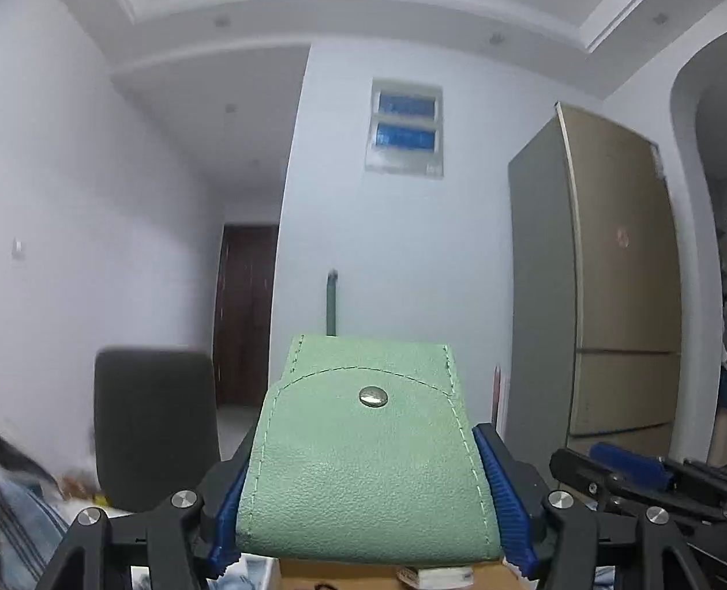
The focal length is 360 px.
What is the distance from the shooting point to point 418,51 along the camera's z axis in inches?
59.21

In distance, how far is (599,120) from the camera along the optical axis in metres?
0.94

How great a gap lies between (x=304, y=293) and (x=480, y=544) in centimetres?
129.6

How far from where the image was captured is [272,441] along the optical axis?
9.8 centimetres

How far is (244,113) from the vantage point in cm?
222.9

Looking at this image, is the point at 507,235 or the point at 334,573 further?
the point at 507,235

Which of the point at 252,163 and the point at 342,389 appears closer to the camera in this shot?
the point at 342,389

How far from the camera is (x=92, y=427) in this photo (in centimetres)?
161.2

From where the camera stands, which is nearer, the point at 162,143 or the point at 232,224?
the point at 162,143

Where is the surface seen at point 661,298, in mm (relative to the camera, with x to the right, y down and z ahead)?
(994, -23, 878)

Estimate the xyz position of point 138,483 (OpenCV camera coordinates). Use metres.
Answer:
(-0.649, 0.511, 0.749)

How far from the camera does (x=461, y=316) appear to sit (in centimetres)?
135.9

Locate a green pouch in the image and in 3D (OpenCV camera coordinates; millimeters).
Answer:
[367, 454], at (1, 47, 97)

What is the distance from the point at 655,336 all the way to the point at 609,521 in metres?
1.20

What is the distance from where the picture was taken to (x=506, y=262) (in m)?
1.39

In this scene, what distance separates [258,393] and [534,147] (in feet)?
11.80

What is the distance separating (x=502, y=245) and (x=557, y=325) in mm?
502

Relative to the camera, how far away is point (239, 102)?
6.809 feet
